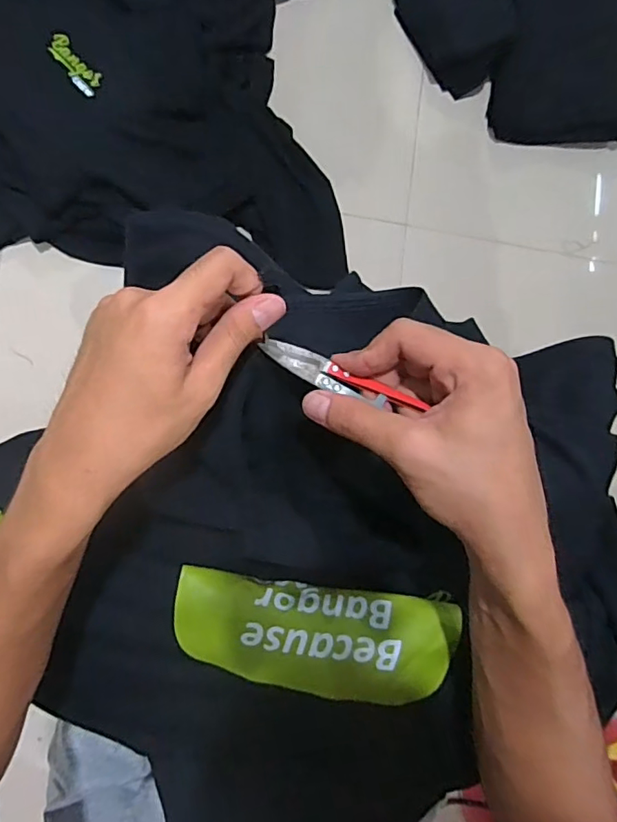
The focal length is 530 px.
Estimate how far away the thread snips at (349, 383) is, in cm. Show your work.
Endpoints: (262, 340), (422, 412)
Real size: about 9.5 cm
Apparent size = sqrt((422 - 262)^2 + (412 - 340)^2) = 175 px
Distance from the camera = focal length * real size / apparent size = 530 * 9.5 / 175 = 28.8 cm
